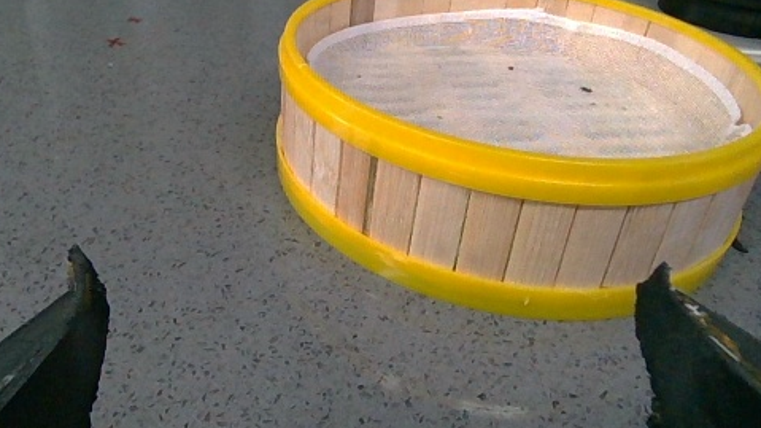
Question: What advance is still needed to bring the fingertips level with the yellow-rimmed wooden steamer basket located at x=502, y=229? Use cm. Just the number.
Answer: 10.0

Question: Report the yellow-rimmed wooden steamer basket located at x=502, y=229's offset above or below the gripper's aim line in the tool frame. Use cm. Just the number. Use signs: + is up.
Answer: -5.7

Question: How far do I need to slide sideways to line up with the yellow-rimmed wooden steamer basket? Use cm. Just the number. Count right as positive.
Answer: 5.8

